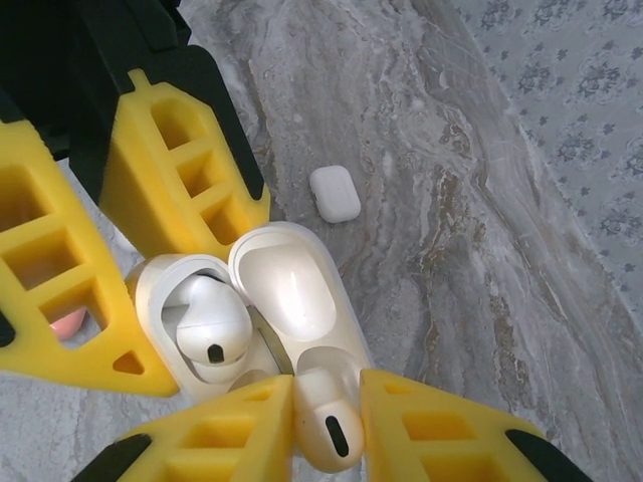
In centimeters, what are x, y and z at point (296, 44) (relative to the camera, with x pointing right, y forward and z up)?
(-3.1, 46.7, 23.6)

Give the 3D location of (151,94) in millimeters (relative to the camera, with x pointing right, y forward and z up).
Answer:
(-37, 83, 31)

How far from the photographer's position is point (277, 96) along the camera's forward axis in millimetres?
432

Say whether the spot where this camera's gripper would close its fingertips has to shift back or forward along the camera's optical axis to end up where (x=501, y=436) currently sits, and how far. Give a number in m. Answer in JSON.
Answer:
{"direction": "back", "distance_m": 0.032}

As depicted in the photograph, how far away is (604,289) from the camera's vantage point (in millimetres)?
511

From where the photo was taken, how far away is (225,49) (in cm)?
42.8

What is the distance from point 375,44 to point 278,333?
1.695ft

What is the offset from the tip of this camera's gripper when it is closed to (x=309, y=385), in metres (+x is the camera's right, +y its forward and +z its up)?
(-0.004, -0.006, 0.003)

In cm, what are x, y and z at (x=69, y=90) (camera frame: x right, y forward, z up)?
(-6.2, 9.5, 3.7)

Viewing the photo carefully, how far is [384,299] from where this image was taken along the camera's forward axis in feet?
1.289

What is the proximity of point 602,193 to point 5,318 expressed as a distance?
0.631m

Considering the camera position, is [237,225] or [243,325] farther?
[237,225]

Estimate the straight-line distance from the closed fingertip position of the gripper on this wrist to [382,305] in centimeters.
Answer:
30.4

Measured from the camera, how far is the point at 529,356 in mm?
432

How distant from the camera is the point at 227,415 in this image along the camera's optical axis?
0.232ft

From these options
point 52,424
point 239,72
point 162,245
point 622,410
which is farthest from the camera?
point 622,410

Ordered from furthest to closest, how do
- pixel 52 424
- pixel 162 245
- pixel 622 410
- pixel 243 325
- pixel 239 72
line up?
pixel 622 410 > pixel 239 72 > pixel 52 424 > pixel 162 245 > pixel 243 325

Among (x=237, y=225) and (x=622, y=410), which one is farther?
(x=622, y=410)

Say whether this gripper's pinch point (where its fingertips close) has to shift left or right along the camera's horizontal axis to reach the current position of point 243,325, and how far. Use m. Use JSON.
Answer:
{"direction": "left", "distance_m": 0.017}

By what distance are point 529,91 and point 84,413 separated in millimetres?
650

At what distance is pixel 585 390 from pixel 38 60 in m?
0.550

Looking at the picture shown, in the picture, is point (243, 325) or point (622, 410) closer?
point (243, 325)

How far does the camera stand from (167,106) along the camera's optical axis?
8.7cm

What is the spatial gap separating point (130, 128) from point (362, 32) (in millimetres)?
508

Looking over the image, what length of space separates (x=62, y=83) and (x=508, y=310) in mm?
459

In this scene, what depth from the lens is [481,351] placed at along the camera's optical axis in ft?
1.353

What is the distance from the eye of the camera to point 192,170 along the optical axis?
0.093m
